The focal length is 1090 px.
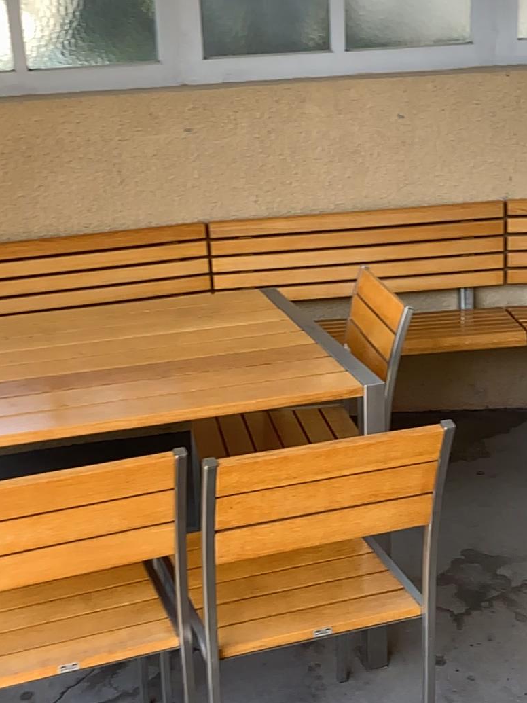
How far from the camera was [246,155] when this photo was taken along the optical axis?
3.88 meters

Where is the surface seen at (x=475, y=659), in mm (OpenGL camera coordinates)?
(516, -748, -2639)

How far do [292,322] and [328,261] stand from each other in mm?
771

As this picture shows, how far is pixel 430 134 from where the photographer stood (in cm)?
393

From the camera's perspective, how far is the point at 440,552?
3170 mm

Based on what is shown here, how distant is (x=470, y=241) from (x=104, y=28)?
1.52 m

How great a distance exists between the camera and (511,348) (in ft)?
12.7

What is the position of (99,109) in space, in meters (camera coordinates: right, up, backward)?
(-0.57, 0.84, -3.75)

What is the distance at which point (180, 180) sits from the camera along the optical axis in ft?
12.7

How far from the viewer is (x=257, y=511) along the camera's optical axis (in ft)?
5.99

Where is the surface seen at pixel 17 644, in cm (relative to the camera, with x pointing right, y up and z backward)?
(-45, -54, -199)

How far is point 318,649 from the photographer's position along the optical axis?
8.84 ft

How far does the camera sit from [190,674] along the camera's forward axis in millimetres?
2296

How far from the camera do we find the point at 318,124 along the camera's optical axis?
12.7 ft
